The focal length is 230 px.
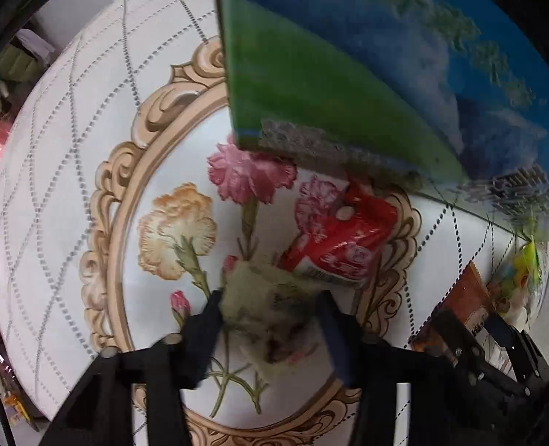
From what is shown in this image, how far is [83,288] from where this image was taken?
99 mm

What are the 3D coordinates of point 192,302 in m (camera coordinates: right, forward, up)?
(-0.042, 0.106, -0.041)

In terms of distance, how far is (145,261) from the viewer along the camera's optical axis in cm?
10.5

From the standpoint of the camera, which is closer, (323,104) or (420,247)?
(323,104)

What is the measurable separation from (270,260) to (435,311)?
11.9cm

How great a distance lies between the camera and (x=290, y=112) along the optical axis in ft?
0.209

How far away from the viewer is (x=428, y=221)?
0.391 ft

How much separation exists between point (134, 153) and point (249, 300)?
0.104 m

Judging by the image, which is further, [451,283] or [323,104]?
[451,283]

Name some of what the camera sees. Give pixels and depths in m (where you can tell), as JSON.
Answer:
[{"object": "pale snack packet", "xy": [268, 310], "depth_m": 0.100}, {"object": "quilted bedspread", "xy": [66, 171]}, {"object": "box wall", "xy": [305, 90], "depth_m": 0.052}, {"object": "red packet", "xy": [338, 241]}]

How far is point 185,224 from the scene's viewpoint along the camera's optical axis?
4.29 inches

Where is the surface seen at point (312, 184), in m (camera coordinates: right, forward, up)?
(0.020, 0.116, 0.020)

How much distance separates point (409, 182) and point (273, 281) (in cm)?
8.7

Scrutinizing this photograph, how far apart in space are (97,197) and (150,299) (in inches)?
2.73

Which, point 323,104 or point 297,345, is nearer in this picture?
point 323,104

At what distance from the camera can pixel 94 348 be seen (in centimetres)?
9.6

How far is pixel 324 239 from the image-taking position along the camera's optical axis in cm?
10.7

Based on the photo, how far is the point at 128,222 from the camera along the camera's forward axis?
106 millimetres
